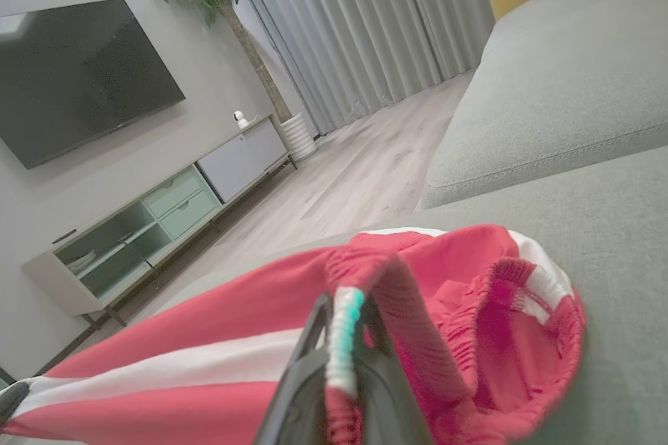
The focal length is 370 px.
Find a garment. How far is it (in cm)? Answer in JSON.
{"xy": [158, 395], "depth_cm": 18.6}
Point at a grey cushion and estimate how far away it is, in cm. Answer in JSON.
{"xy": [631, 67], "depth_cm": 50.2}
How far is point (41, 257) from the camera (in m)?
1.698
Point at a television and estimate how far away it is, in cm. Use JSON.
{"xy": [58, 71], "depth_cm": 194.2}
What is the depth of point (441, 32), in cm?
306.4
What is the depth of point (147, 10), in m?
2.492
